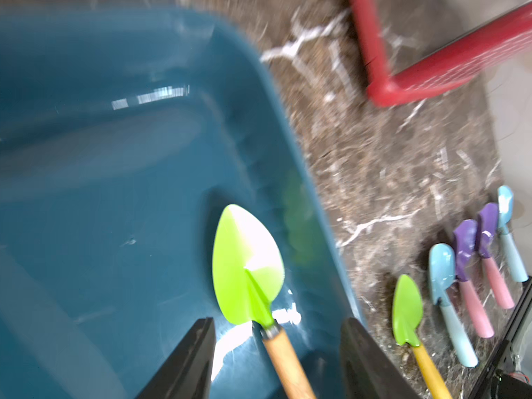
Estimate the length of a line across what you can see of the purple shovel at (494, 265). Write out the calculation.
True span ≈ 19.9 cm
Edges: (484, 207), (501, 306)
Apparent span = √((501 - 484)² + (306 - 207)²) = 100 px
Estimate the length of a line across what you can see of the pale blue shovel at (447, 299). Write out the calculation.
True span ≈ 20.2 cm
Edges: (435, 244), (462, 364)
Apparent span = √((462 - 435)² + (364 - 244)²) = 123 px
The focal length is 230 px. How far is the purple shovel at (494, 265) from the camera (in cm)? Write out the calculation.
Depth = focal length · true span / apparent span = 230 · 19.9 / 100 = 45.8 cm
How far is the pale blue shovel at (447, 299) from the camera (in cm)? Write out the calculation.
Depth = focal length · true span / apparent span = 230 · 20.2 / 123 = 37.8 cm
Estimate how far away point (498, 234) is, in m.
0.522
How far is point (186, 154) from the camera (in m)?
0.198
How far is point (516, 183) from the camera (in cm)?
58.4
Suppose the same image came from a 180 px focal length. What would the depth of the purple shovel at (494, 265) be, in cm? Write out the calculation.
Depth = focal length · true span / apparent span = 180 · 19.9 / 100 = 35.8 cm
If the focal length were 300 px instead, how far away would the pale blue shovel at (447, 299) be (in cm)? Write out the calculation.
Depth = focal length · true span / apparent span = 300 · 20.2 / 123 = 49.3 cm
